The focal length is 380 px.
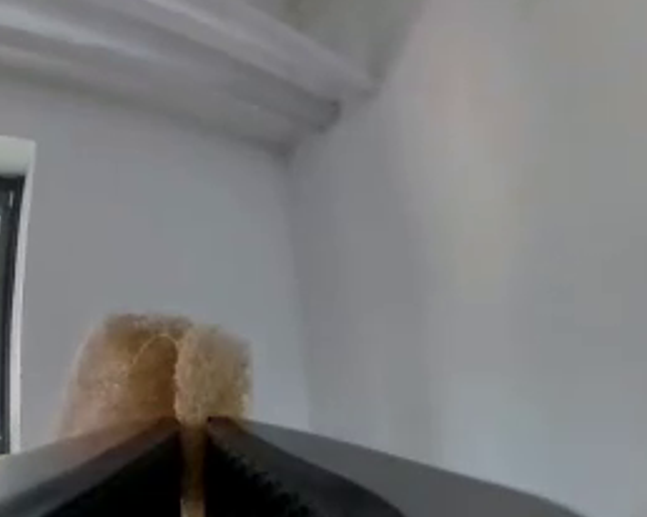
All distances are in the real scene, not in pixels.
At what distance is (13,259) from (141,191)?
48.7 cm

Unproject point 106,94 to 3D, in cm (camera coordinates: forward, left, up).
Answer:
(100.6, 66.7, 53.8)

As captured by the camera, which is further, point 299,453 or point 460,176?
point 460,176

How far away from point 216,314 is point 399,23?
3.932 ft

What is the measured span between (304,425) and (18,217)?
51.30 inches

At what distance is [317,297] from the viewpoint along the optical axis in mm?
1487

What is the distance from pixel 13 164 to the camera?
0.878 meters

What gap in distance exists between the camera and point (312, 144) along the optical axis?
1.532 m

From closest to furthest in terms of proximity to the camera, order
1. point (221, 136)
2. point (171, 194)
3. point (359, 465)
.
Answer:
point (359, 465), point (171, 194), point (221, 136)

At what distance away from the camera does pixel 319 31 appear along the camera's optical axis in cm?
152.1

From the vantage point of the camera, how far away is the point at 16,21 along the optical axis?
62.0 centimetres

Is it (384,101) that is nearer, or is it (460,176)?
(460,176)

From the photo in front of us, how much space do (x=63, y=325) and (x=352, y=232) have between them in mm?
993

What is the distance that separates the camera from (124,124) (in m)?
1.064

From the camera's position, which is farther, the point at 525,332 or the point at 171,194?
the point at 171,194

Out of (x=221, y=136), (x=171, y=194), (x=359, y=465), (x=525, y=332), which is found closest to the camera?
(x=359, y=465)

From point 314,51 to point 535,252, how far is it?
2.699 ft

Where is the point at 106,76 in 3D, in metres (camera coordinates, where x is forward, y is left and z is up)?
(0.931, 0.621, 0.558)

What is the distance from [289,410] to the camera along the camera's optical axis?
140.8 cm

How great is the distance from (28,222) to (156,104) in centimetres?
60.4

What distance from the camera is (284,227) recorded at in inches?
61.69

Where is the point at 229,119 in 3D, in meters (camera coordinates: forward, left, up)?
(1.335, 0.331, 0.524)

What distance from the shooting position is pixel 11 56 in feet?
2.349
